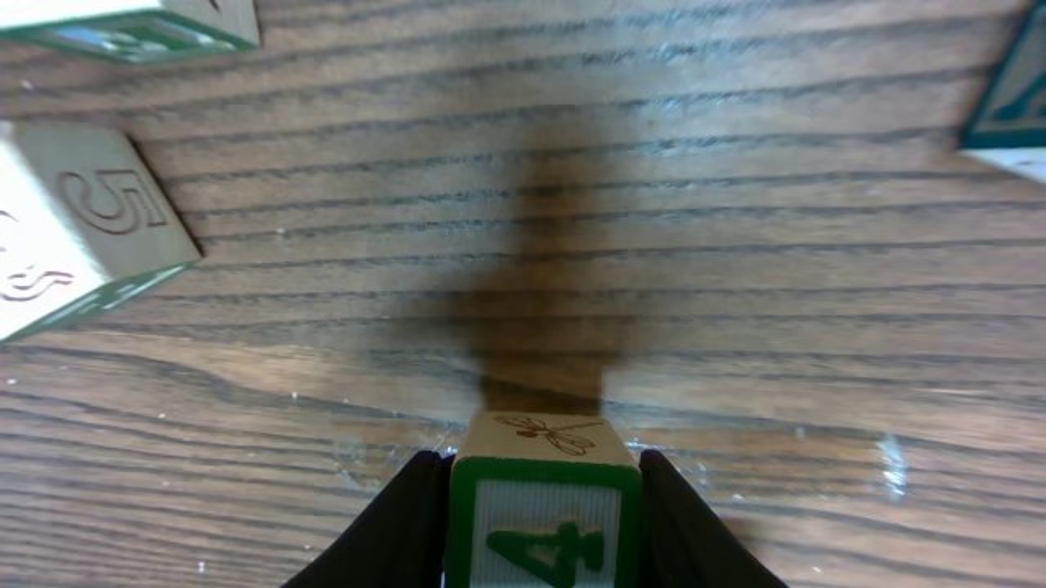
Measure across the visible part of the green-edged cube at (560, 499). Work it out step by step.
Real span ≈ 2.7 cm
Opposite edges: (451, 499), (639, 499)
Span in the image = 639 - 451 = 188 px
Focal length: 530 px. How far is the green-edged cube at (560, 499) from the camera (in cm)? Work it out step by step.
Depth = focal length * real span / span in the image = 530 * 2.7 / 188 = 7.6 cm
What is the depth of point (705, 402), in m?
0.119
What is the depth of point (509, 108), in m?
0.107
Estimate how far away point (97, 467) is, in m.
0.134
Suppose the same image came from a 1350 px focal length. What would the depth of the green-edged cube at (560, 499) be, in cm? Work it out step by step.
Depth = focal length * real span / span in the image = 1350 * 2.7 / 188 = 19.4 cm
